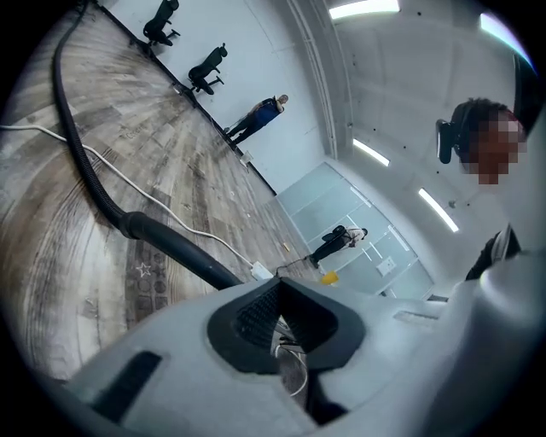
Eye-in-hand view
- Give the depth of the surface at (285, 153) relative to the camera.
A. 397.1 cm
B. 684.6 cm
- A
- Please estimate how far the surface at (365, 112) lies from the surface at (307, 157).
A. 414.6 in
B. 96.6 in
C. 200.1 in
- B
